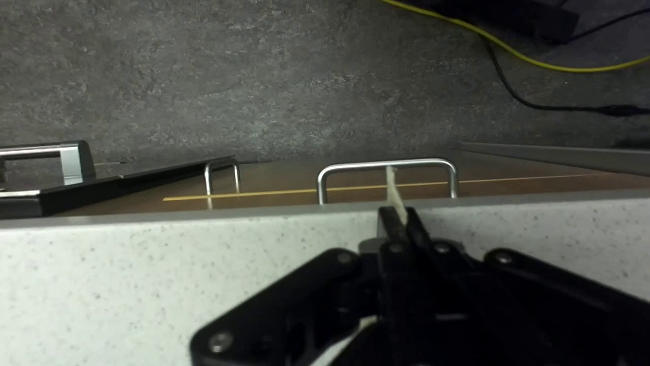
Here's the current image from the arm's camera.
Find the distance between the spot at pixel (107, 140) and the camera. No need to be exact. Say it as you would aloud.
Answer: one hundred twelve centimetres
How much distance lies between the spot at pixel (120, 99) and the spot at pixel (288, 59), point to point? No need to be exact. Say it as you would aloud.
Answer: fifty-one centimetres
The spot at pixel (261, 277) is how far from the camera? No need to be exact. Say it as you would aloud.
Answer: nineteen centimetres
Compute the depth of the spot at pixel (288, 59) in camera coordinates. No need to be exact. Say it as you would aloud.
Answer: one hundred four centimetres
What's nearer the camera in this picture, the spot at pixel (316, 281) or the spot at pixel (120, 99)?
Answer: the spot at pixel (316, 281)
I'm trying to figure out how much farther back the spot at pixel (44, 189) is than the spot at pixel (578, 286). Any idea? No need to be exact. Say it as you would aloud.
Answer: twenty-five centimetres
